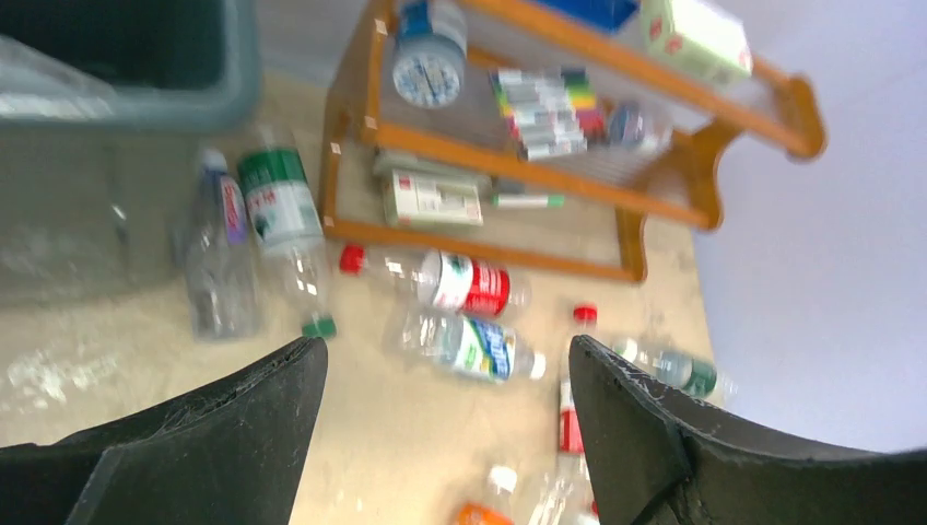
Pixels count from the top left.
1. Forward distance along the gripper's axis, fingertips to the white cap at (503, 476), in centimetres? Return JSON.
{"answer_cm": 9.7}
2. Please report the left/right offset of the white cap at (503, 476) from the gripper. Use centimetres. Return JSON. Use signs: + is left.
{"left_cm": -4.5}
